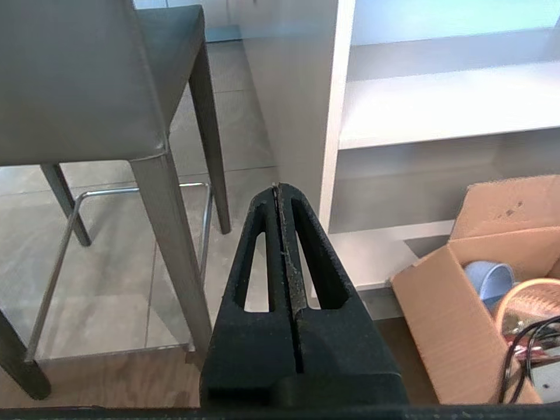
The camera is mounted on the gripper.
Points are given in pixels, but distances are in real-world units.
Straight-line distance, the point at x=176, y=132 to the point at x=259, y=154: 0.361 metres.
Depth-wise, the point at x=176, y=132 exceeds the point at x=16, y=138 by 1.051 metres.
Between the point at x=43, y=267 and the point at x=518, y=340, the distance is 1.007 metres.
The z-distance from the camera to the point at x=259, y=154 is 1.257 metres.
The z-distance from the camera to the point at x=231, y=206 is 1.079 metres.
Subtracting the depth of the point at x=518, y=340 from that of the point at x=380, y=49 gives 0.205 metres.
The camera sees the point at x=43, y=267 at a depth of 0.912 metres.
